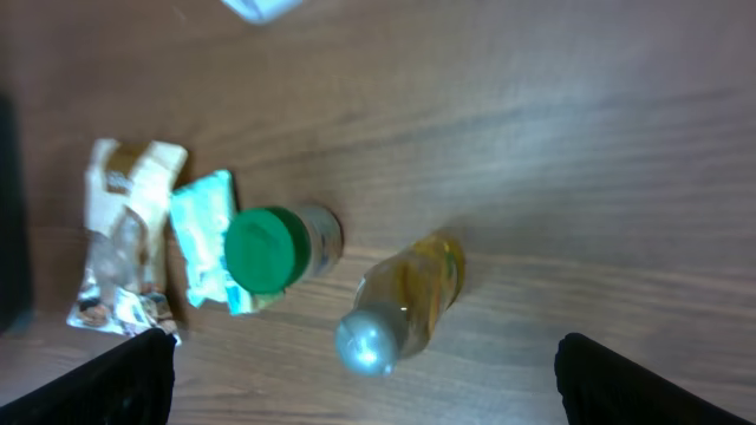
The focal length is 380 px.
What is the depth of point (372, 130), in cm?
33.7
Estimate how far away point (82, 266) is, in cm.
49.0
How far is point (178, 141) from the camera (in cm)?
41.8
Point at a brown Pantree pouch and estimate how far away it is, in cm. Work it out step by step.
Position in the image: (122, 307)
Endpoints: (122, 333), (136, 144)
Apparent size = sqrt((136 - 122)^2 + (333 - 144)^2) = 190 px
Physical size: about 21.2 cm
Distance from the camera = focal length * physical size / apparent size = 380 * 21.2 / 190 = 42.4 cm
